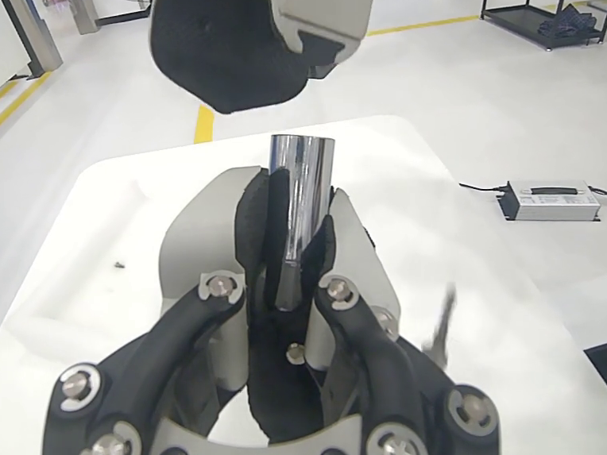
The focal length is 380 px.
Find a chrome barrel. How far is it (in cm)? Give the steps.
Location: (299, 203)
Endpoints: (290, 310), (303, 135)
Size in pixels = √((303 − 290)² + (310 − 135)²) = 175 px
Physical size ≈ 4.9 cm
Distance from the camera = focal length × physical size ÷ size in pixels = 380 × 4.9 ÷ 175 = 10.6 cm
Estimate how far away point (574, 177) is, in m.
1.39
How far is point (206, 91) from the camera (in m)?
0.12
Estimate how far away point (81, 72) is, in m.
3.37
